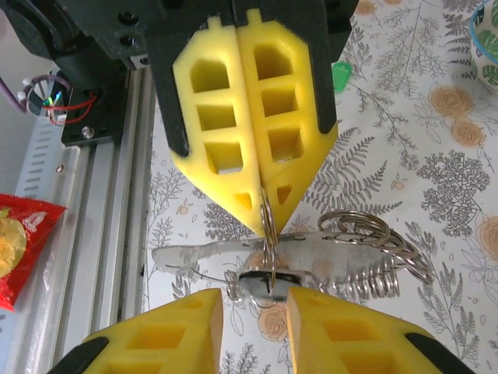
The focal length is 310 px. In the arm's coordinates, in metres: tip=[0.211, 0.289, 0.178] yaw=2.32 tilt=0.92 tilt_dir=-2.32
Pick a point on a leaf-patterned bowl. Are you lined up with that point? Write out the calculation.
Leaf-patterned bowl: pixel (485, 17)
Where the gripper would land if lowered vertically: (274, 327)
Gap right in the image ≈ 0.224 m
Gap up in the image ≈ 0.270 m
Image right, in the arm's axes = (cos(yaw), sin(yaw)) = (cos(2.32), sin(2.32)) = (-0.681, 0.732)
Image up, in the arm's axes = (-sin(yaw), cos(yaw)) = (-0.732, -0.681)
Move = gap right × image right + gap up × image up = 0.224 × (-0.681, 0.732) + 0.270 × (-0.732, -0.681) = (-0.350, -0.020) m
Goal = tip + move = (0.211, 0.289) + (-0.350, -0.020) = (-0.139, 0.269) m
Length of the move = √((-0.350)² + (-0.020)²) = 0.351 m
Lined up (within 0.02 m)? 0.351 ≥ 0.02, so no
